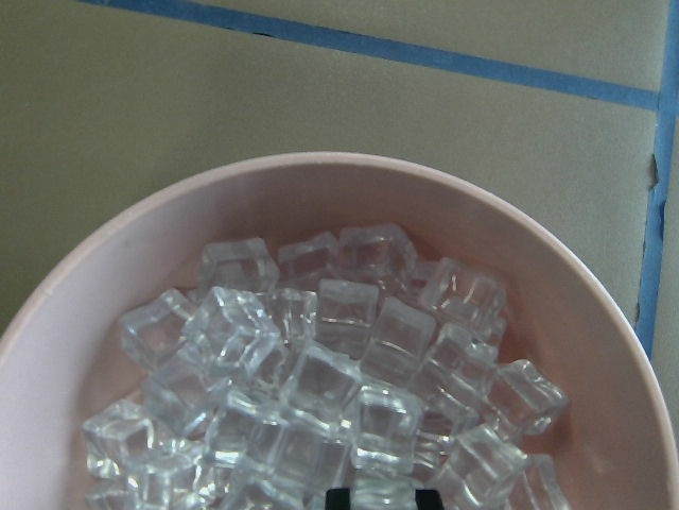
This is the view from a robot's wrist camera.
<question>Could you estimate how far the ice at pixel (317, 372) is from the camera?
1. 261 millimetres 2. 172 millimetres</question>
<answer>2</answer>
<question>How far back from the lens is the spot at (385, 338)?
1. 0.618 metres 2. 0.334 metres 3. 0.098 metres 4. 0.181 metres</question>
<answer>4</answer>
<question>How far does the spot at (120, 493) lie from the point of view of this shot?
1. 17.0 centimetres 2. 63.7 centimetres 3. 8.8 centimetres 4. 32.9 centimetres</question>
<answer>1</answer>
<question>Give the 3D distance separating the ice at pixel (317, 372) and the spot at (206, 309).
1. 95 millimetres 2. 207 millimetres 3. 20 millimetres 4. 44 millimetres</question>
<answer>4</answer>
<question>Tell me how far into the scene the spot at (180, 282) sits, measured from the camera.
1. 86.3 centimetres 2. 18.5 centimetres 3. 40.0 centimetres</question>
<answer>2</answer>
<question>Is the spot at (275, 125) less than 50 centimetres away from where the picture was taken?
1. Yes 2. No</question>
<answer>1</answer>
